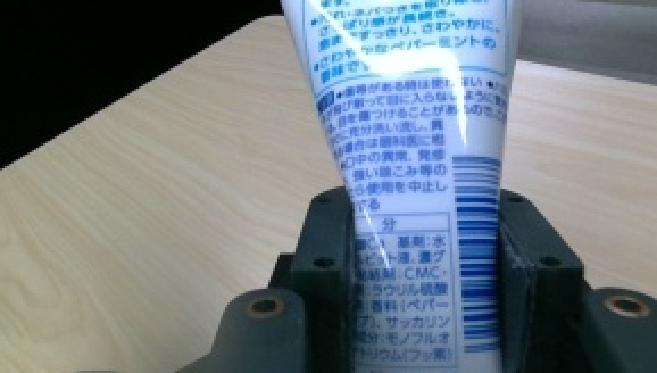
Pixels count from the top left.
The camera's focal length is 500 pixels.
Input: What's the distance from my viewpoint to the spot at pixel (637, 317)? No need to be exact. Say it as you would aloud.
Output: Six centimetres.
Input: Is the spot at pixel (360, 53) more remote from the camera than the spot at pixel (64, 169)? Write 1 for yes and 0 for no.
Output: 0
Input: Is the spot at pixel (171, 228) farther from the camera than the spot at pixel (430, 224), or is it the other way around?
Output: The spot at pixel (171, 228).
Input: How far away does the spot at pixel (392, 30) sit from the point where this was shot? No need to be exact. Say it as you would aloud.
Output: Nine centimetres.
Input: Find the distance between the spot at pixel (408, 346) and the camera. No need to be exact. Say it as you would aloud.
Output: Eight centimetres.
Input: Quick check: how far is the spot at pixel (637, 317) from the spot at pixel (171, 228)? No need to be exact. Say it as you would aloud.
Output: Thirty centimetres.
